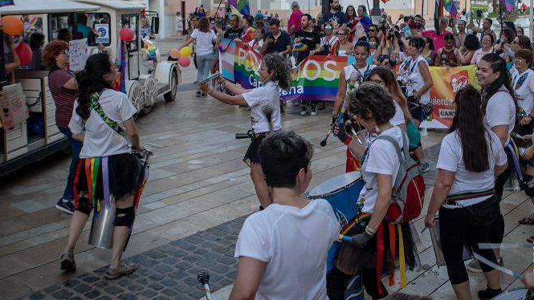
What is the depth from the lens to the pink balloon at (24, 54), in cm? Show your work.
Edge pixels: (19, 42), (28, 65)
Actual span across the line of sight: about 34.5 cm
Apparent span = sqrt((28 - 19)^2 + (65 - 42)^2) = 25 px
Focal length: about 600 px
Depth = focal length * actual span / apparent span = 600 * 34.5 / 25 = 828.0 cm
